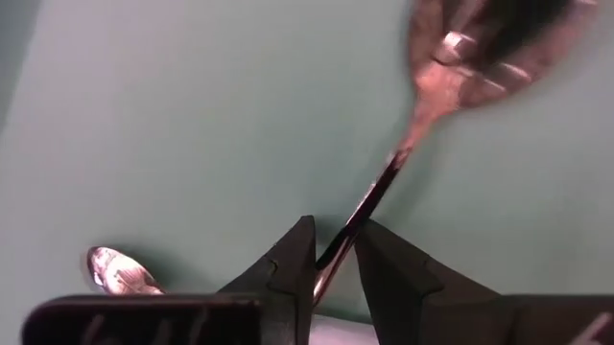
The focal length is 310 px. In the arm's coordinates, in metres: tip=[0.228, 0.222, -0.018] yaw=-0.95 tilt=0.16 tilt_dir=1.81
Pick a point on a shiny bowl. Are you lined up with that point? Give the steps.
Shiny bowl: pixel (489, 48)
Spot straight below the gripper: (338, 229)
Gap right in the picture ≈ 0.036 m
Gap up in the picture ≈ 0.058 m
Picture right, in the arm's axes = (cos(yaw), sin(yaw)) = (cos(-0.95), sin(-0.95)) = (0.582, -0.813)
Picture up, in the arm's axes = (-sin(yaw), cos(yaw)) = (0.813, 0.582)
Move = gap right · picture right + gap up · picture up = 0.036 · (0.582, -0.813) + 0.058 · (0.813, 0.582) = (0.068, 0.004) m
New position = tip + move = (0.228, 0.222) + (0.068, 0.004) = (0.296, 0.226) m
Distance to move = √(0.068² + 0.004²) = 0.068 m
Lined up (within 0.02 m)? 0.068 ≥ 0.02, so no
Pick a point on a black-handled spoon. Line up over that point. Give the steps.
Black-handled spoon: pixel (451, 67)
Spot straight below the gripper: (338, 229)
Gap right in the picture ≈ 0.028 m
Gap up in the picture ≈ 0.053 m
Picture right, in the arm's axes = (cos(yaw), sin(yaw)) = (cos(-0.95), sin(-0.95)) = (0.582, -0.813)
Picture up, in the arm's axes = (-sin(yaw), cos(yaw)) = (0.813, 0.582)
Move = gap right · picture right + gap up · picture up = 0.028 · (0.582, -0.813) + 0.053 · (0.813, 0.582) = (0.059, 0.008) m
New position = tip + move = (0.228, 0.222) + (0.059, 0.008) = (0.287, 0.230) m
Distance to move = √(0.059² + 0.008²) = 0.060 m
Lined up before the move (within 0.02 m)? 0.060 ≥ 0.02, so no
